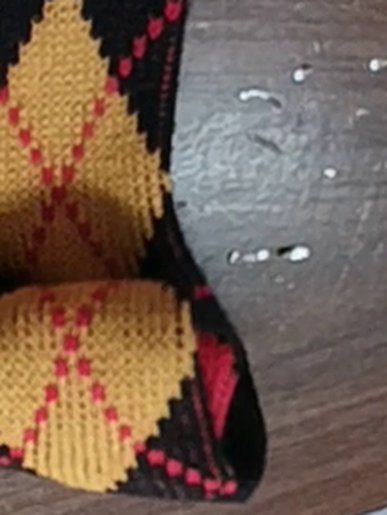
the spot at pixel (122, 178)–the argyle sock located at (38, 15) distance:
2.8 cm
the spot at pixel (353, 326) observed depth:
15.1 cm
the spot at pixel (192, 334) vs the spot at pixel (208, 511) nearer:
The spot at pixel (192, 334)
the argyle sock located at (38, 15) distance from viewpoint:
9.0 cm
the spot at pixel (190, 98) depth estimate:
11.0 cm
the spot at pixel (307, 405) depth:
16.0 cm
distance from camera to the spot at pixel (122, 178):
10.3 cm
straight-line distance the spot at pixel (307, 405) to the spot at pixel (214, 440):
7.1 cm
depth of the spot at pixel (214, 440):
9.4 cm
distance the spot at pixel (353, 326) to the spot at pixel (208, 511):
6.5 cm
